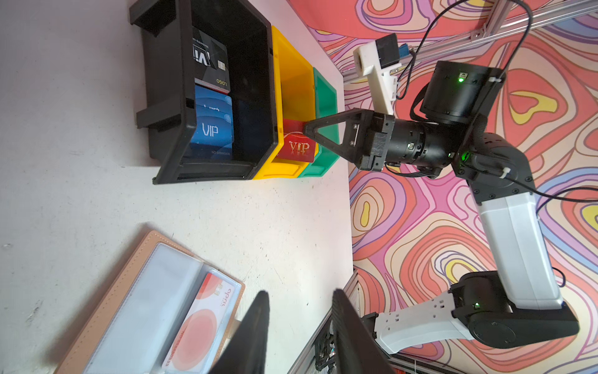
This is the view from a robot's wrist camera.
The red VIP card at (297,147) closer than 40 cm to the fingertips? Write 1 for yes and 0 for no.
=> 1
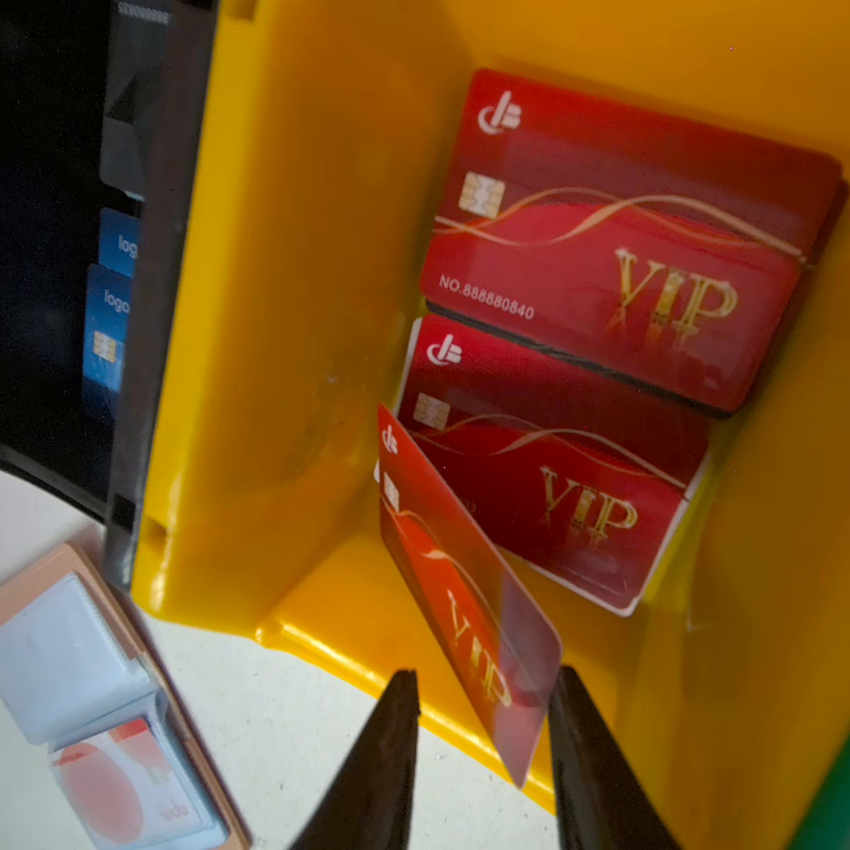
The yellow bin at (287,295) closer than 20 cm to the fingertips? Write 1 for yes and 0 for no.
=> 1
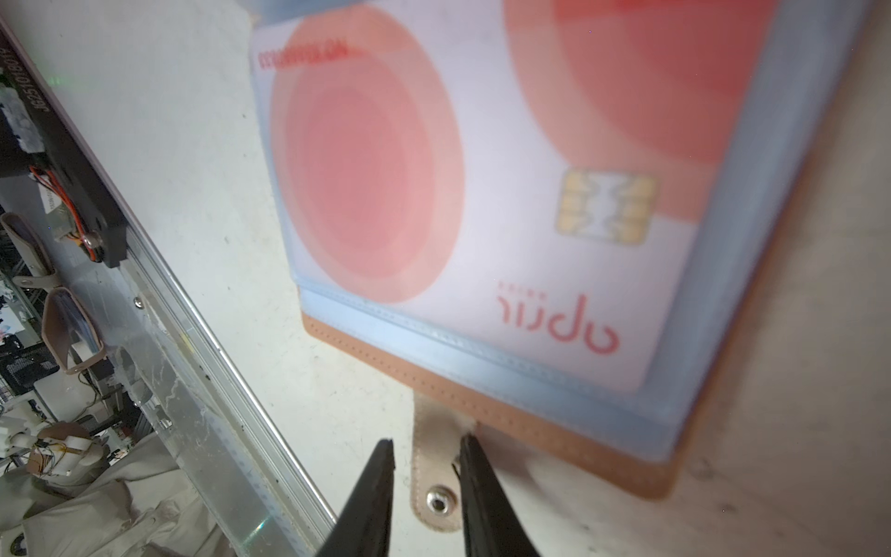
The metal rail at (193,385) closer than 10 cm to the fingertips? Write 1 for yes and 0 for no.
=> 0
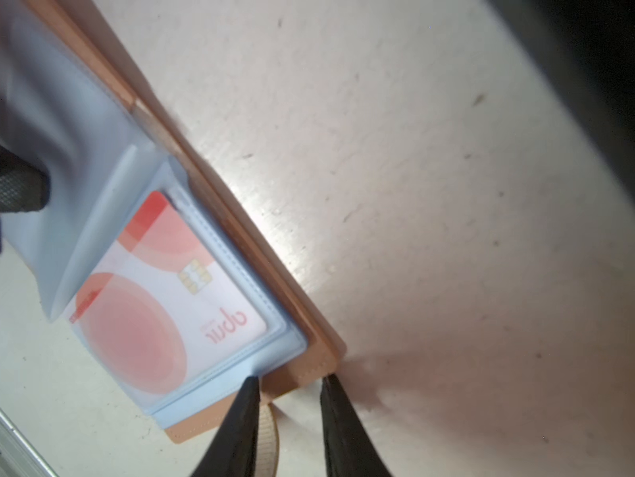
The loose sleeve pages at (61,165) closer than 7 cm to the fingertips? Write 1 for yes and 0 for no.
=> 0
